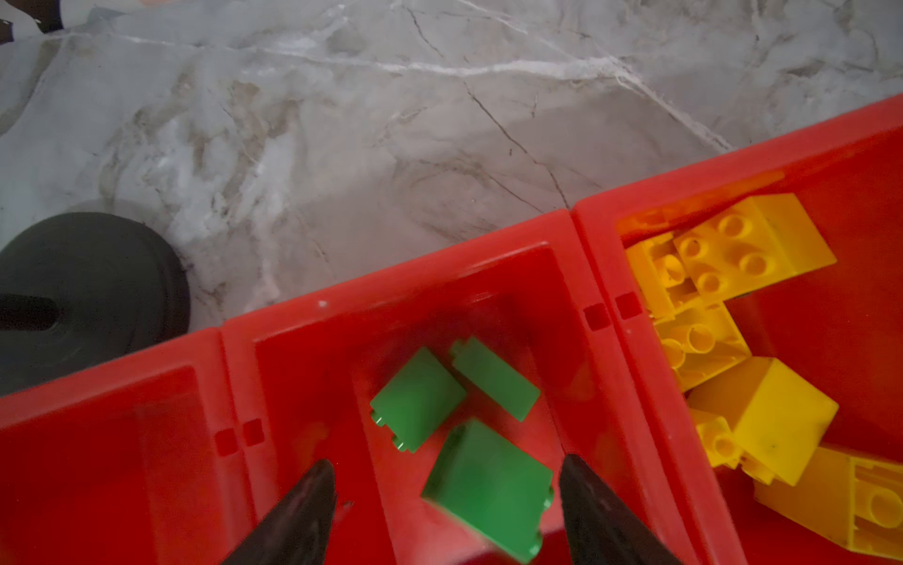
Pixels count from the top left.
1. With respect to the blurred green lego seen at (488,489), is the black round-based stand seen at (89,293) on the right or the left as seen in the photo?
left
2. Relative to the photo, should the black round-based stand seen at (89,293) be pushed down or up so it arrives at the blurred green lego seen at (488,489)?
down
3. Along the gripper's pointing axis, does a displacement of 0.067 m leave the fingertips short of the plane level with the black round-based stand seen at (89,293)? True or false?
True
